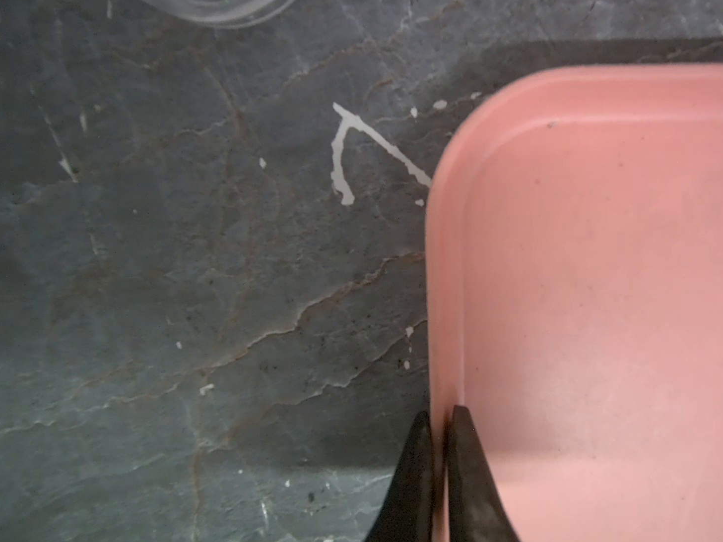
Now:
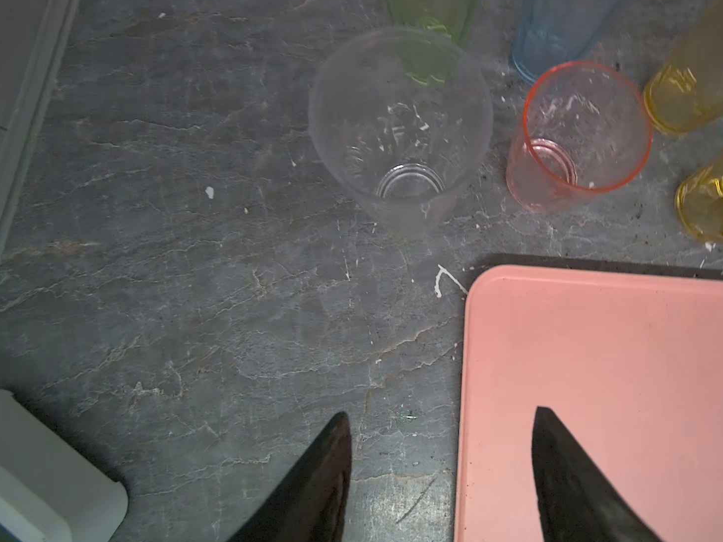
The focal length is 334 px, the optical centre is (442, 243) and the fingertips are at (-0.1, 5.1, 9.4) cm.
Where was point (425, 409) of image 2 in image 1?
[347, 487]
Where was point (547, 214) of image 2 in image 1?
out of view
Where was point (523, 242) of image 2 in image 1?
out of view
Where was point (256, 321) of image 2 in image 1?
out of view
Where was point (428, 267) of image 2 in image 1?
[305, 114]
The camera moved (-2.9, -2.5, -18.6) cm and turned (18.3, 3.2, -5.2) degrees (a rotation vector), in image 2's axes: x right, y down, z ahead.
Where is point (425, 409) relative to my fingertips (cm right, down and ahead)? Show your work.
Match in image 1: (347, 487)
Lens distortion: small
Corrected for the turn = (347, 487) rotated by (-18.3, -3.2, 5.2) degrees = (248, 704)
Disparity in y = 704 - 409 = 295 px
Pixels from centre = 704 - 243 = 461 px
Depth = (focal length * move down - pixels from centre * move ahead) / disparity = (334 * (-2.5) - 461 * (-18.6)) / 295 = (-835 - (-8574.6)) / 295 = 7739.6 / 295 = 26.2 cm
Right of the camera ≈ -1.3 cm
Down from the camera ≈ 12.2 cm
From the fingertips = (right, down, depth) - fingertips = (-1.3, 12.2, 26.2) - (-0.1, 5.1, 9.4) = (-1.2, 7.1, 16.8) cm
Between the fingers? no
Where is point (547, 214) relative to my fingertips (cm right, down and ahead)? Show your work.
Match in image 1: out of view, so can't triangulate
Depth by eye ≈ 28.6 cm
Right of the camera ≈ 9.0 cm
Down from the camera ≈ -2.3 cm
From the fingertips = (right, down, depth) - fingertips = (9.0, -2.3, 28.6) - (-0.1, 5.1, 9.4) = (9.1, -7.4, 19.2) cm
Between the fingers? no
